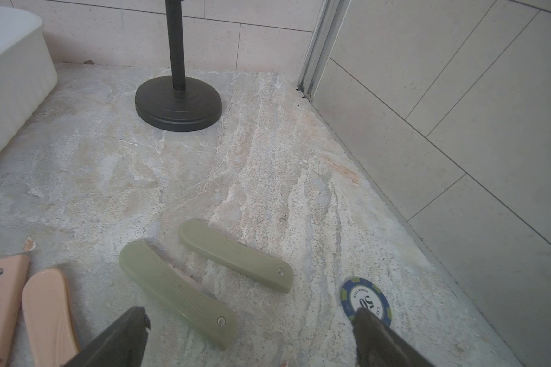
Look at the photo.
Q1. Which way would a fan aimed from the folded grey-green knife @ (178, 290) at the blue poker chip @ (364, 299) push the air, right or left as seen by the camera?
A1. right

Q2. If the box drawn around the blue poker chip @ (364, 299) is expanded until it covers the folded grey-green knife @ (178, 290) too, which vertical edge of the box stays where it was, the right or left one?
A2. right

